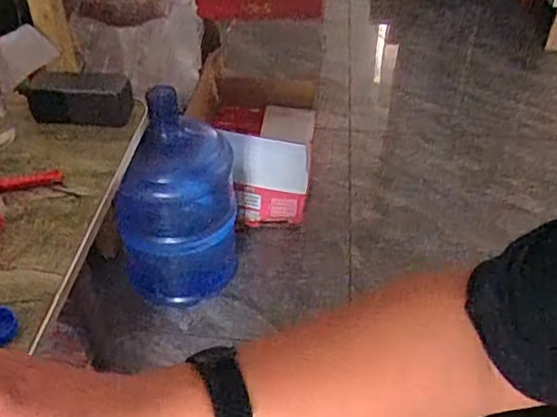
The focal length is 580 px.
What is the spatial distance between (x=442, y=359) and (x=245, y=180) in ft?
3.202

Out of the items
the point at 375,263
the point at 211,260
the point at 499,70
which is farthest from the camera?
the point at 499,70

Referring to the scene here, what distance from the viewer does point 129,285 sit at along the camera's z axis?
1.093 m

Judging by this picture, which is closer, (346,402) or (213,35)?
(346,402)

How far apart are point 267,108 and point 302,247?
41.0 cm

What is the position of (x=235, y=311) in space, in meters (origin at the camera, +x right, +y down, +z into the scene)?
(-0.089, 0.213, 1.191)

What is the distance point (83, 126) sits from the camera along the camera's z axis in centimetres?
76.6

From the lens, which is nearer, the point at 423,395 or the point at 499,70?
the point at 423,395

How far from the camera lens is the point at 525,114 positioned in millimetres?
1720

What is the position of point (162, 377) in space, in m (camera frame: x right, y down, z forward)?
(-0.066, 0.097, 0.323)

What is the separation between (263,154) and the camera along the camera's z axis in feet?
4.184

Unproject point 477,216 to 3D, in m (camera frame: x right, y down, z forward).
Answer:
(0.483, 0.021, 1.465)

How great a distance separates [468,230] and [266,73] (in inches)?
38.86

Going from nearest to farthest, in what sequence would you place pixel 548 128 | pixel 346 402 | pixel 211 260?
pixel 346 402
pixel 211 260
pixel 548 128

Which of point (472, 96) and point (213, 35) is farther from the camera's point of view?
point (213, 35)

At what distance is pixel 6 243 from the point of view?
58.6 cm

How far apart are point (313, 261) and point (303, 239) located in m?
0.062

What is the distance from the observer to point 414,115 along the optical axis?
68.82 inches

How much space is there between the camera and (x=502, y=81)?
1.985 m

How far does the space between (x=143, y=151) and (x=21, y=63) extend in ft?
0.823

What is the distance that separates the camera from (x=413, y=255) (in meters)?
1.376

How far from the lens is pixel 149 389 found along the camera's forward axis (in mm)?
312

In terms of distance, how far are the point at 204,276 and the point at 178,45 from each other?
52.2cm
